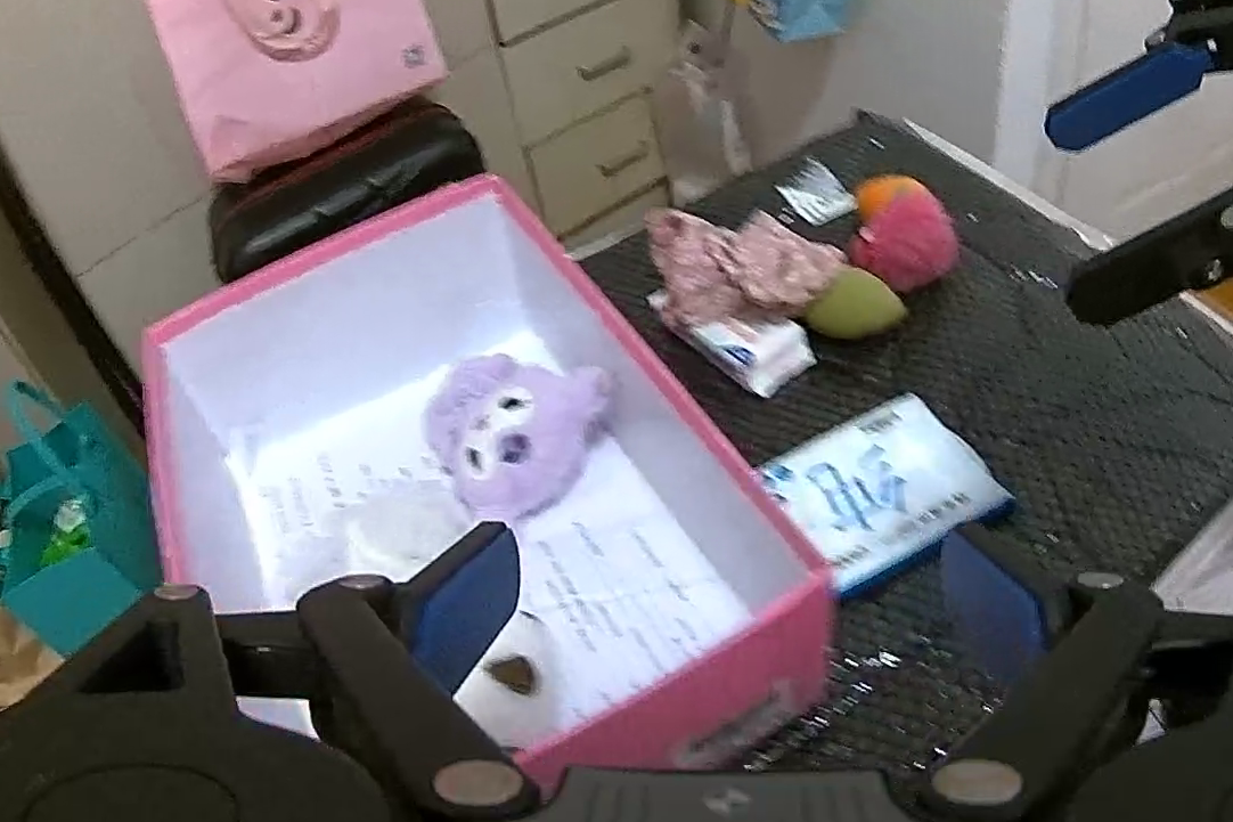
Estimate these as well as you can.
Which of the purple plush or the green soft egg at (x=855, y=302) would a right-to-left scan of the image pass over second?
the purple plush
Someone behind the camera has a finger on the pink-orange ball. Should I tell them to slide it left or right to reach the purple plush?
left
